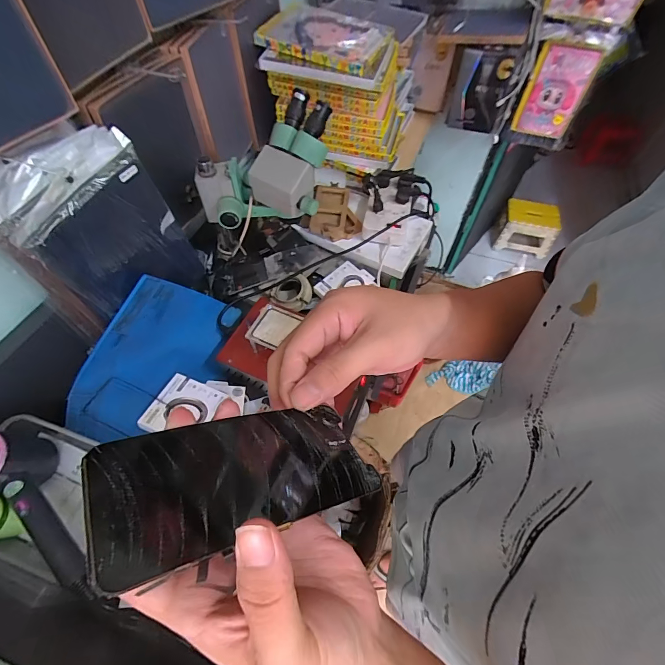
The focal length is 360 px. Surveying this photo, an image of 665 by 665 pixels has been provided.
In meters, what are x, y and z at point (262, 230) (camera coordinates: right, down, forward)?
(-0.174, -0.254, 0.888)

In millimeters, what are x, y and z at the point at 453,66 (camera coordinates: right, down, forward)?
(379, -832, 1115)

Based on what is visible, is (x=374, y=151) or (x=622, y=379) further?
(x=374, y=151)

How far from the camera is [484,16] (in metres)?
0.964

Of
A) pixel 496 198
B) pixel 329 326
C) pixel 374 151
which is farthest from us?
pixel 496 198

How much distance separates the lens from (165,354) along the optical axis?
26.49 inches

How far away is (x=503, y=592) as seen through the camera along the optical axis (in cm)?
23.7

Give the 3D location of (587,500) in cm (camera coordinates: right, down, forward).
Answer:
(13.8, 9.1, 19.3)

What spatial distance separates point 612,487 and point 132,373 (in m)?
0.666

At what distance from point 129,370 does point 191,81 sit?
566 millimetres

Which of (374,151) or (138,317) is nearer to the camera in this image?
(138,317)

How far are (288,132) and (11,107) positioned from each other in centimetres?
41.6

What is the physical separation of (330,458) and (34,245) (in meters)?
0.475

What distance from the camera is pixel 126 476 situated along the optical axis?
157mm

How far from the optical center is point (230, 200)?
28.70 inches

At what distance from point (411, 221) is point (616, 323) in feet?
2.252

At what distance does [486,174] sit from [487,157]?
126mm

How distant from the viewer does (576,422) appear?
8.28 inches

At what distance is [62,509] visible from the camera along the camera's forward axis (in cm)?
52.1

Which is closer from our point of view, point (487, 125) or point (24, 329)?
point (24, 329)

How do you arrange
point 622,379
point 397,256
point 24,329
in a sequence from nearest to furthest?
point 622,379, point 24,329, point 397,256

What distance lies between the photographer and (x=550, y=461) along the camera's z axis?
0.233 m

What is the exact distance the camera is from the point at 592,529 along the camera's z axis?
0.184 metres
